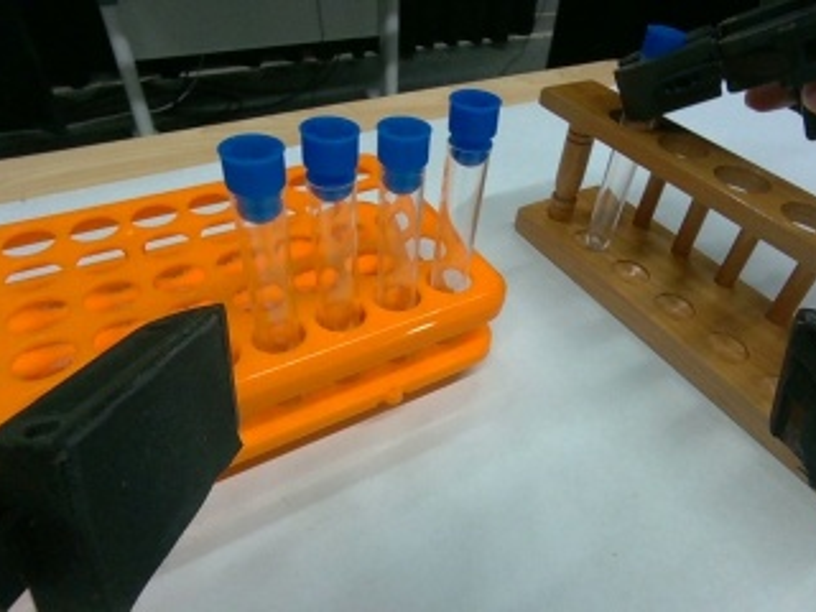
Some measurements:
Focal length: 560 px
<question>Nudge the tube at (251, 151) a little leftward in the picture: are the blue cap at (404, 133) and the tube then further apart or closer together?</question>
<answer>further apart</answer>
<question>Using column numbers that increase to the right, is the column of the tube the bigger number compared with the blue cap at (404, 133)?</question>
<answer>no</answer>
